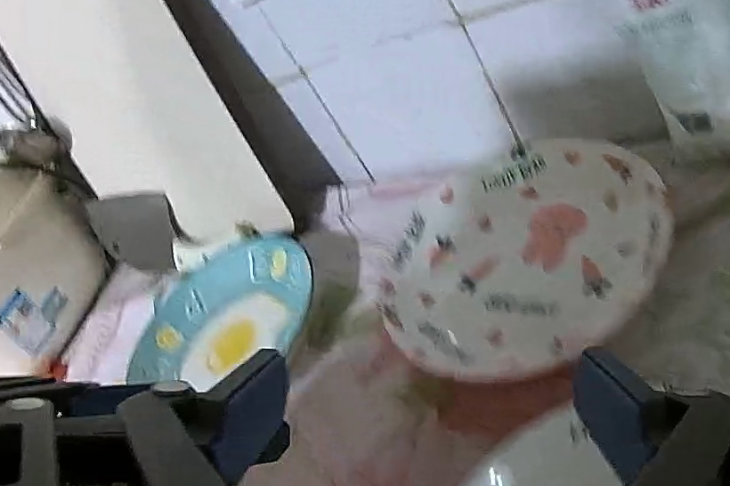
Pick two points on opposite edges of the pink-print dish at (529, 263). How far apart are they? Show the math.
Real span ≈ 19.8 cm
Edges: (384, 325), (668, 198)
Apparent span = √((668 − 384)² + (325 − 198)²) = 311 px
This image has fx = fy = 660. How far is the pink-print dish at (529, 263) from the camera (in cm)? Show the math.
Distance = focal length × real span / apparent span = 660 × 19.8 / 311 = 42.0 cm
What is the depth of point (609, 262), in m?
0.41
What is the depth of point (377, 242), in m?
0.54
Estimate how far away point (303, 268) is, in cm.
52.4
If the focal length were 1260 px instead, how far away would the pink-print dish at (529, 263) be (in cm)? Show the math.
Distance = focal length × real span / apparent span = 1260 × 19.8 / 311 = 80.2 cm
